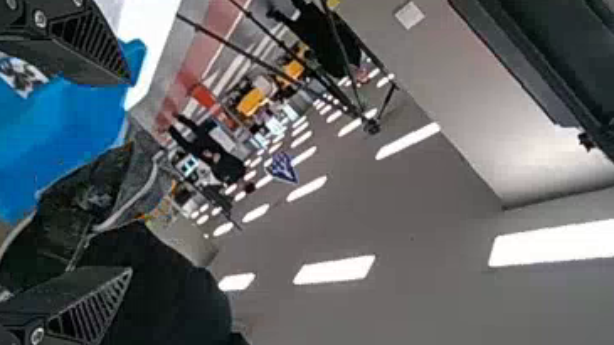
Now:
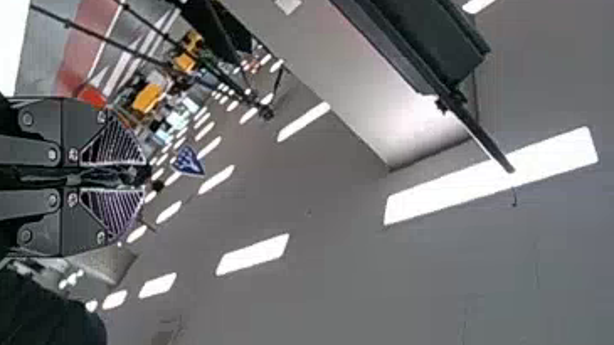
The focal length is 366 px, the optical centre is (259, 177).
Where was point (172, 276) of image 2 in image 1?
[250, 277]
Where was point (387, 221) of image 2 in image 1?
[493, 263]
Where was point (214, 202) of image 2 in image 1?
[302, 211]
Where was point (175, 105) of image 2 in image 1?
[276, 111]
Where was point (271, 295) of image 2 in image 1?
[347, 316]
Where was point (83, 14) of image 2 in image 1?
[209, 18]
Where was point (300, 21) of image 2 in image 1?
[420, 35]
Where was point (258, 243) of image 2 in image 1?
[341, 259]
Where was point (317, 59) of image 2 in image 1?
[433, 77]
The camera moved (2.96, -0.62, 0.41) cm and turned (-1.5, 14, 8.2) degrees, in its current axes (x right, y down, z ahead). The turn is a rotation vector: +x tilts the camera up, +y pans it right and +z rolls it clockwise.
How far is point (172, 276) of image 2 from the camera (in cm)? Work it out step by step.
Same point in image 1: (250, 277)
Lens distortion: small
Corrected for the turn = (250, 277) rotated by (1.5, -14, -8.2) degrees = (173, 277)
Disparity in x = 173 − 172 = 1 px, too small to triangulate
Estimated depth ≈ 522.2 cm
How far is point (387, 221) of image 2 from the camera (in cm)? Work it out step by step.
Same point in image 1: (493, 263)
Lens distortion: small
Corrected for the turn = (493, 263) rotated by (1.5, -14, -8.2) degrees = (389, 220)
Disparity in x = 389 − 387 = 2 px, too small to triangulate
Estimated depth ≈ 261.5 cm
